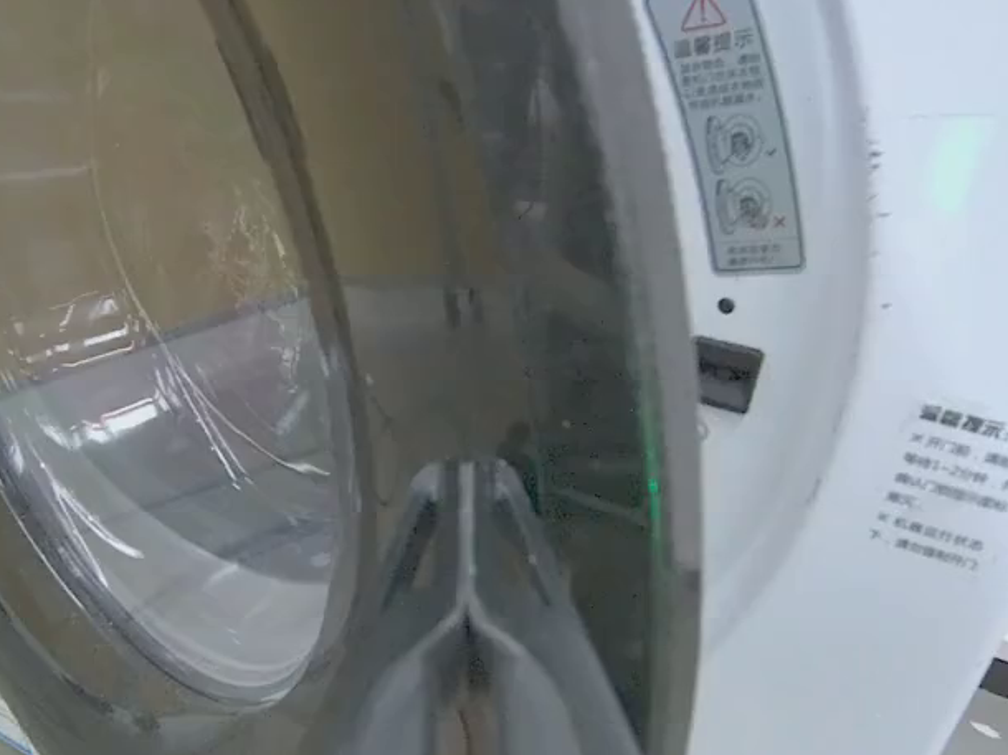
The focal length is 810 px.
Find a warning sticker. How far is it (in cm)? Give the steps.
Position in the image: (726, 123)
Edges: (690, 138), (782, 114)
Size in the image = √((782 − 690)² + (138 − 114)²) = 95 px
True size ≈ 2.5 cm
Distance from the camera = focal length × true size ÷ size in the image = 810 × 2.5 ÷ 95 = 21.3 cm
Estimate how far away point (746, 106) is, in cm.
21.9
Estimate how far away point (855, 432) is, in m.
0.228
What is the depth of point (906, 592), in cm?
24.1
